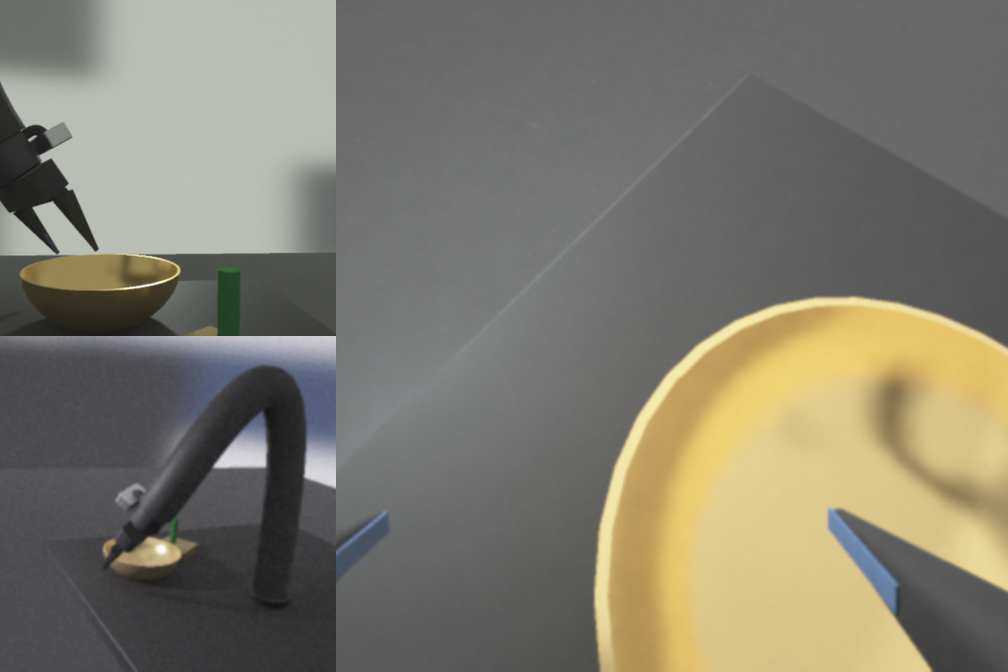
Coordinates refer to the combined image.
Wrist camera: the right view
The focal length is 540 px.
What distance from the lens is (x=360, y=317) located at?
103.8cm

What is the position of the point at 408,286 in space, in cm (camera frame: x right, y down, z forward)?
(-54.2, -10.2, 109.4)

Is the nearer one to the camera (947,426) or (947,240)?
(947,426)

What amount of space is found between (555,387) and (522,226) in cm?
109.6

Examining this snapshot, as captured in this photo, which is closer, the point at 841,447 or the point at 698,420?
the point at 698,420

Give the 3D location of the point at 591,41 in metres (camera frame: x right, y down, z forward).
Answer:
(-0.242, -0.891, 1.633)

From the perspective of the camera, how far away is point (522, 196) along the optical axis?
1.275 m

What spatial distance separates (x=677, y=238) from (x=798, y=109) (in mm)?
139

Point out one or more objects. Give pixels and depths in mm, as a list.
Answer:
- bowl [855,443]: 216 mm

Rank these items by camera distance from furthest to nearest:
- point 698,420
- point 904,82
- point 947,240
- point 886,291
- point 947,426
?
point 904,82 > point 947,240 > point 886,291 > point 947,426 > point 698,420

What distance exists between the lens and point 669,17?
70.04 inches

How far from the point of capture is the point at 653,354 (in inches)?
9.00

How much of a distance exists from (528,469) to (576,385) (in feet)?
0.124

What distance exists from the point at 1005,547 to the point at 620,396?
0.151m

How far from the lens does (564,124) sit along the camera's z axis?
56.16 inches

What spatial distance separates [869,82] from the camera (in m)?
1.828

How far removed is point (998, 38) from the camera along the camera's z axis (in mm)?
2171

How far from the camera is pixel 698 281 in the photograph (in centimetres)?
25.3
